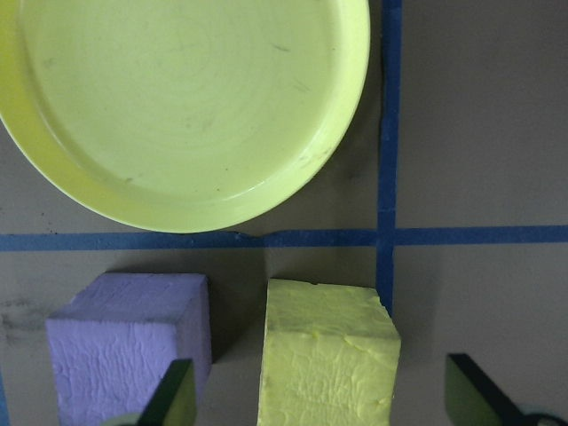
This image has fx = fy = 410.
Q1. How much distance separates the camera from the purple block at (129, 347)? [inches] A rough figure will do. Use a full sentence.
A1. The scene depth at the purple block at (129, 347) is 7 in.

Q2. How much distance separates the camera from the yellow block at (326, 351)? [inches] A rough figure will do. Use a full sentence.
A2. The scene depth at the yellow block at (326, 351) is 7 in.

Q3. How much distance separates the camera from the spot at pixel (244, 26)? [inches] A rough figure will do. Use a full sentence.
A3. The scene depth at the spot at pixel (244, 26) is 8 in.

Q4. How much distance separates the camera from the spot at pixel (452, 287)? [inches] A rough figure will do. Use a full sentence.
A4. The scene depth at the spot at pixel (452, 287) is 9 in.

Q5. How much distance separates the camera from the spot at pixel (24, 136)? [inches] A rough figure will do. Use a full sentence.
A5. The scene depth at the spot at pixel (24, 136) is 8 in.

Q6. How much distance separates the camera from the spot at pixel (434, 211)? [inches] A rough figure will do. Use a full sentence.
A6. The scene depth at the spot at pixel (434, 211) is 9 in.

